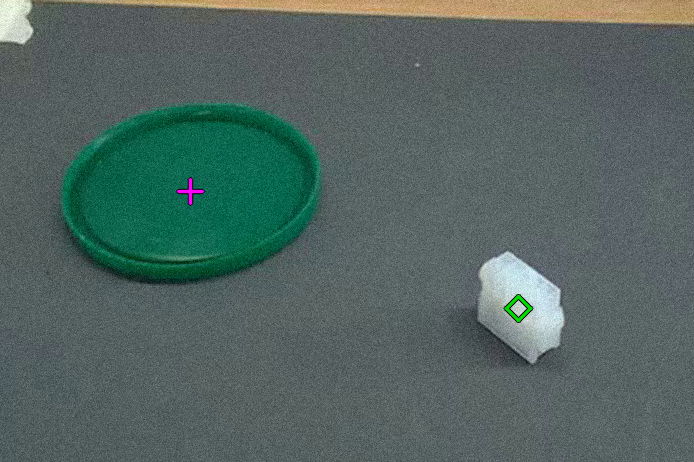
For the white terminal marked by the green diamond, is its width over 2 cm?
Yep.
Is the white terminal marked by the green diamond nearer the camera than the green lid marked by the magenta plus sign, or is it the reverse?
In the depth comparison of the white terminal marked by the green diamond and the green lid marked by the magenta plus sign, the closer one is the white terminal.
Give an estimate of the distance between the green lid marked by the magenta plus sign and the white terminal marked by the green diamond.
The green lid marked by the magenta plus sign and the white terminal marked by the green diamond are 12.8 cm apart.
